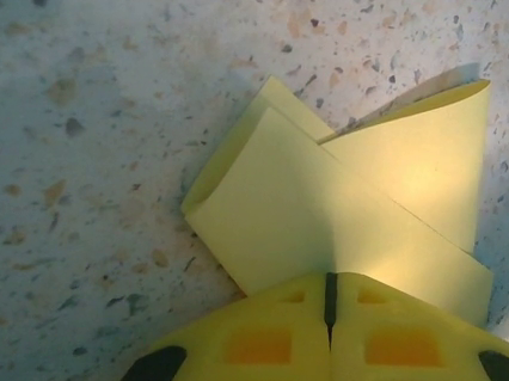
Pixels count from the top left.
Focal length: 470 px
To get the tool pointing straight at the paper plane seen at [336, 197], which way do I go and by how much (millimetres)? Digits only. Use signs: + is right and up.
(1, 22)
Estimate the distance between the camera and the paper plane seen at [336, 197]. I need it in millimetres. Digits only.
86
